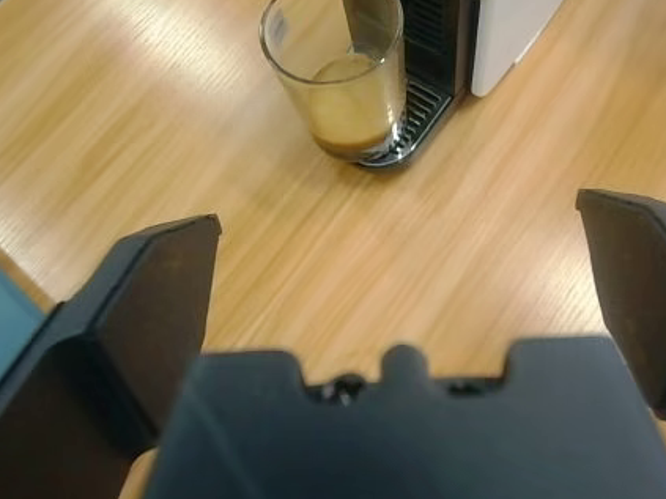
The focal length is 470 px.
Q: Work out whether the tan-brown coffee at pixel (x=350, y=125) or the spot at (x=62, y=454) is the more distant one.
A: The tan-brown coffee at pixel (x=350, y=125).
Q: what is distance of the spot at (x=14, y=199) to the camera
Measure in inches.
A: Somewhere near 14.6 inches.
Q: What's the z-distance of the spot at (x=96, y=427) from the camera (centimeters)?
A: 8.2 centimeters from the camera.
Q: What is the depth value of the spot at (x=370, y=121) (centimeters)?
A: Estimated at 26.5 centimeters.
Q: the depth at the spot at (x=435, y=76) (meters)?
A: About 0.295 meters from the camera.
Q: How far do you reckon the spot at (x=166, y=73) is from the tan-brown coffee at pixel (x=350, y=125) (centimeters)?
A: Estimated: 19.6 centimeters.
